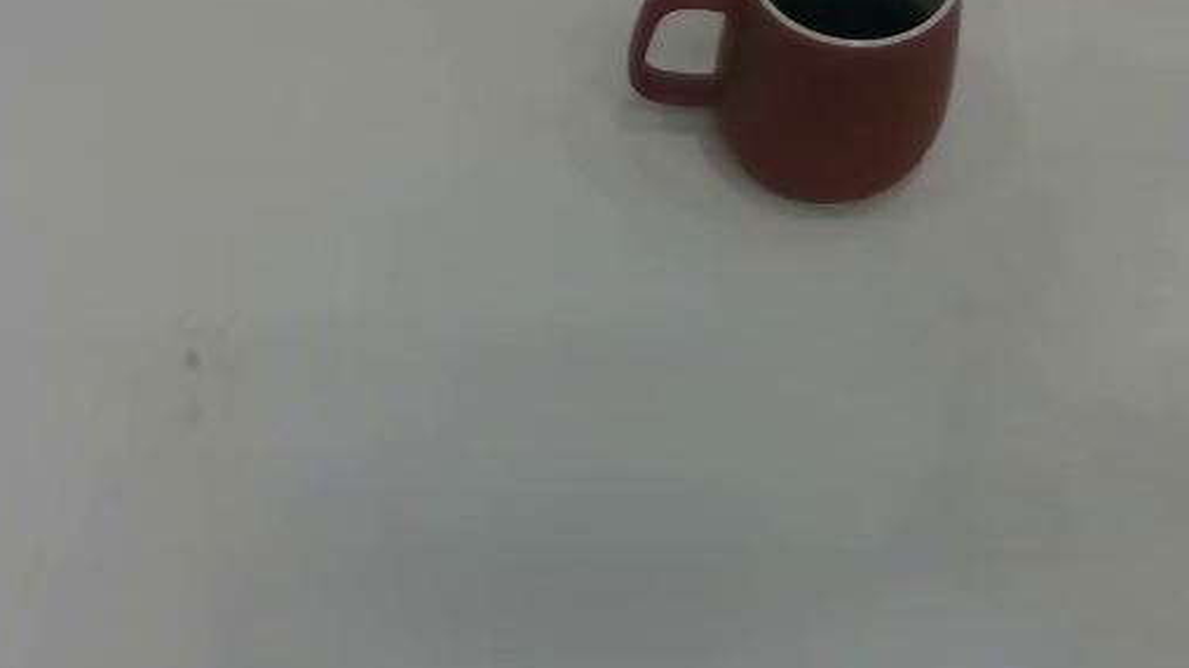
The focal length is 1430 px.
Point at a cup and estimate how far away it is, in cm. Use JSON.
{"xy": [845, 76], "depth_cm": 51.3}
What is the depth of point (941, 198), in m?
0.583
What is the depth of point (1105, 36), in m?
0.626
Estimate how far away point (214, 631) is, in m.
0.487
